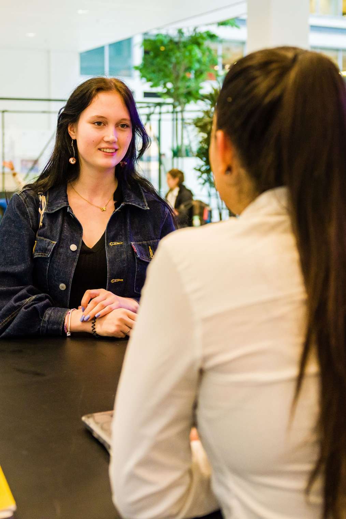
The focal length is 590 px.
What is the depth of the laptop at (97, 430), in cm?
97.2
